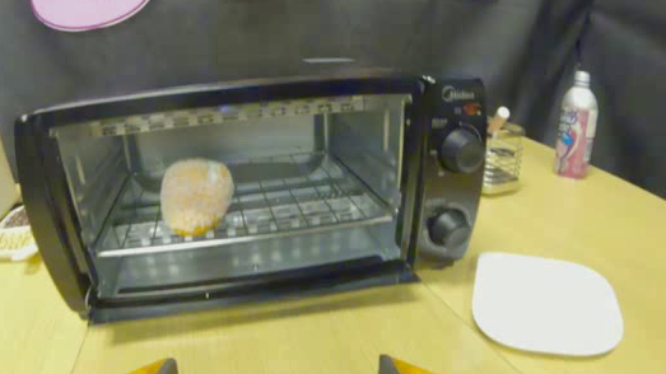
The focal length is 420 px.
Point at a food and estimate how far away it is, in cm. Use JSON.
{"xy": [198, 195], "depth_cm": 31.4}
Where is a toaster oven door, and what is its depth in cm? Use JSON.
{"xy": [292, 360], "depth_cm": 28.6}
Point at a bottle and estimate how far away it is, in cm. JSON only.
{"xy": [576, 125], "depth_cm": 53.3}
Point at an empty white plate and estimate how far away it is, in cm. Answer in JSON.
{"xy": [548, 304], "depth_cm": 30.2}
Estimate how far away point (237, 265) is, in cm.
33.8
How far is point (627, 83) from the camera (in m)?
0.723
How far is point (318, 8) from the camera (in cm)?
69.4
